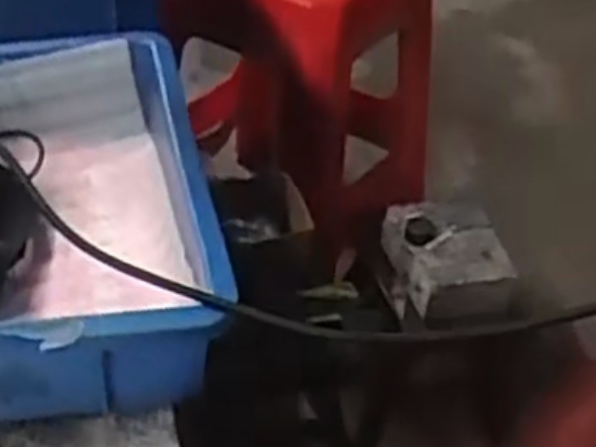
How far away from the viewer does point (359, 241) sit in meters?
1.28

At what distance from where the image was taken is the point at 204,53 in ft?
5.06

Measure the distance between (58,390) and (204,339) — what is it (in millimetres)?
86

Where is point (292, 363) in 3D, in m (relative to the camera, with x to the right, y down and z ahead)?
(-0.008, 0.170, 1.210)

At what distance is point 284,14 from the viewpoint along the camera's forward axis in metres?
1.44

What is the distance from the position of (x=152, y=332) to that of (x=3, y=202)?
20.4 centimetres

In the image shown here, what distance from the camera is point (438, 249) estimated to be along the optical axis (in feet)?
4.06

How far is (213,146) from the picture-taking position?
6.206 ft

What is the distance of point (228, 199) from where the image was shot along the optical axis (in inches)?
47.84

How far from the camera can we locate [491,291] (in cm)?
125.3

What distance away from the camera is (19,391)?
502 millimetres

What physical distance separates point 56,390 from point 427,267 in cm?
77.6

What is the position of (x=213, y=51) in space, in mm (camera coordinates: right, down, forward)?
(-132, -261, 1540)

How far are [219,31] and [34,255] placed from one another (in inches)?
35.90

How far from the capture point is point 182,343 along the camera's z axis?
48.4 cm

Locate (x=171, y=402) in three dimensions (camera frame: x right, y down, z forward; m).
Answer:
(-0.068, 0.096, 0.530)
